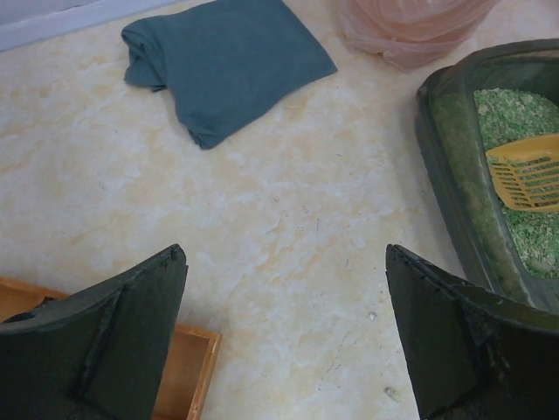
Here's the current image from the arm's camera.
Camera-to-surface at [501, 152] range?

Approximately 44.0 cm

Seen from the camera, which is farther off, the surface at [334, 386] or the surface at [428, 204]?

The surface at [428, 204]

Can you tell how far the surface at [440, 192] is from the camera?

Approximately 39.9 cm

